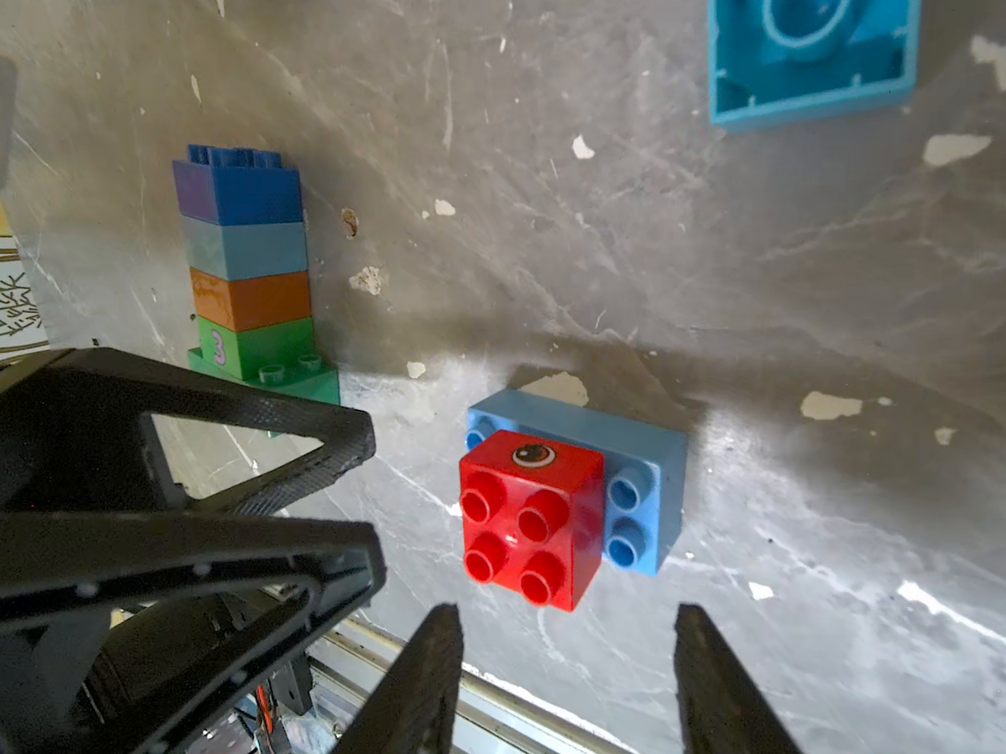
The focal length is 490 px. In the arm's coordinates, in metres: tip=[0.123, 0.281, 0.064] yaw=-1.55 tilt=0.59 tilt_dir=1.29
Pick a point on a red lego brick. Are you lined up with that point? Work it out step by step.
Red lego brick: at (531, 519)
Spot straight below the gripper: (639, 528)
Error right in the picture: about -0.020 m
Error up in the picture: about 0.006 m
Picture right, in the arm's axes = (cos(yaw), sin(yaw)) = (cos(-1.55), sin(-1.55)) = (0.021, -1.000)
Picture up, in the arm's axes = (-sin(yaw), cos(yaw)) = (1.000, 0.021)
Move = error right * picture right + error up * picture up = -0.020 * (0.021, -1.000) + 0.006 * (1.000, 0.021) = (0.006, 0.020) m
New position = tip + move = (0.123, 0.281) + (0.006, 0.020) = (0.129, 0.301) m
Length of the move = sqrt(0.006^2 + 0.020^2) = 0.021 m
Lined up (within 0.02 m)? 0.021 >= 0.02, so no
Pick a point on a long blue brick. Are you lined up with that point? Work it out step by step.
Long blue brick: at (644, 487)
Spot straight below the gripper: (639, 528)
Error right in the picture: about 0.000 m
Error up in the picture: about 0.012 m
Picture right, in the arm's axes = (cos(yaw), sin(yaw)) = (cos(-1.55), sin(-1.55)) = (0.021, -1.000)
Picture up, in the arm's axes = (-sin(yaw), cos(yaw)) = (1.000, 0.021)
Move = error right * picture right + error up * picture up = 0.000 * (0.021, -1.000) + 0.012 * (1.000, 0.021) = (0.012, 0.000) m
New position = tip + move = (0.123, 0.281) + (0.012, 0.000) = (0.135, 0.281) m
Length of the move = sqrt(0.012^2 + 0.000^2) = 0.012 m
Lined up (within 0.02 m)? 0.012 < 0.02, so yes
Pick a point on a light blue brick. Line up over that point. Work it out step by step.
Light blue brick: at (814, 18)
Spot straight below the gripper: (639, 528)
Error right in the picture: about 0.024 m
Error up in the picture: about 0.104 m
Picture right, in the arm's axes = (cos(yaw), sin(yaw)) = (cos(-1.55), sin(-1.55)) = (0.021, -1.000)
Picture up, in the arm's axes = (-sin(yaw), cos(yaw)) = (1.000, 0.021)
Move = error right * picture right + error up * picture up = 0.024 * (0.021, -1.000) + 0.104 * (1.000, 0.021) = (0.105, -0.022) m
New position = tip + move = (0.123, 0.281) + (0.105, -0.022) = (0.228, 0.259) m
Length of the move = sqrt(0.105^2 + (-0.022)^2) = 0.107 m
Lined up before the move (within 0.02 m)? 0.107 >= 0.02, so no
